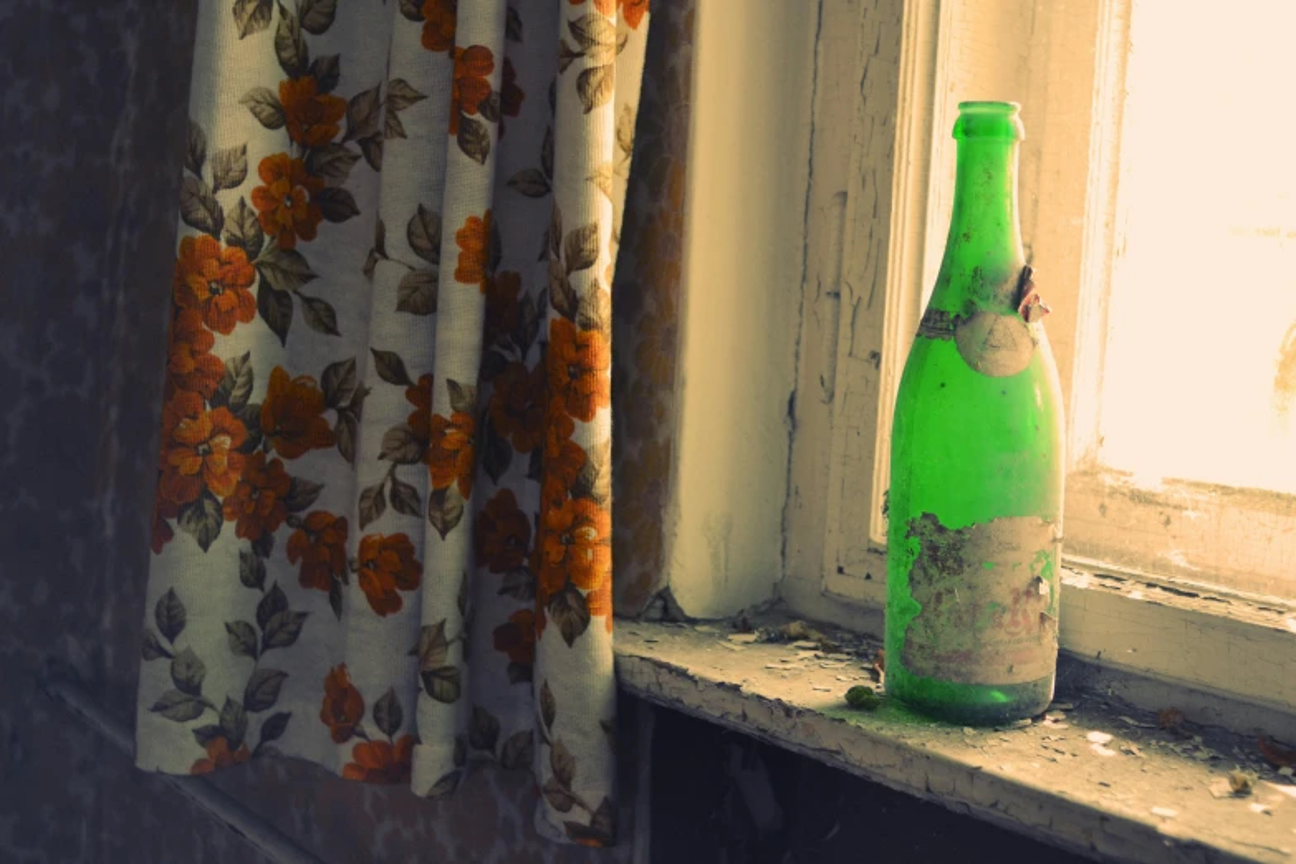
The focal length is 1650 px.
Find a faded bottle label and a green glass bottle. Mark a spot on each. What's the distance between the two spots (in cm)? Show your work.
Faded bottle label: pixel (984, 601), depth ≈ 78.8 cm
Green glass bottle: pixel (975, 460), depth ≈ 80.2 cm
Offset in the image plane ≈ 6.7 cm
Depth offset = 80.2 − 78.8 = 1.4 cm
Straight-line distance = √(offset in the image plane² + depth offset²) = √(6.7² + 1.4²) = 6.8 cm
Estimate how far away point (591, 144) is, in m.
0.865
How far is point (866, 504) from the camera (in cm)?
95.9
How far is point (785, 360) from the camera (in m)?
1.007
